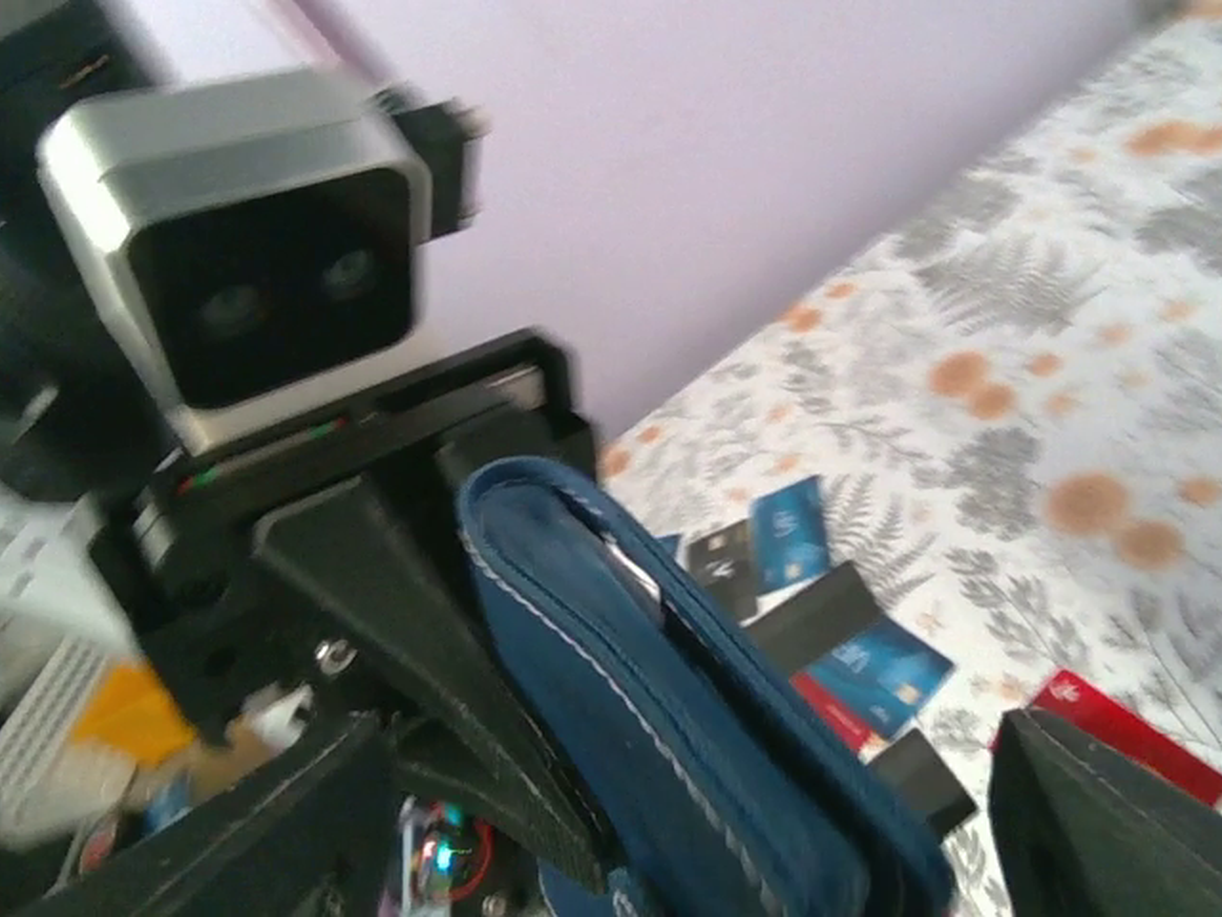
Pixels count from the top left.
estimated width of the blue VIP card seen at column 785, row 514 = 5 cm.
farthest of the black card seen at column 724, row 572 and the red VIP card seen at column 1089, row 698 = The black card.
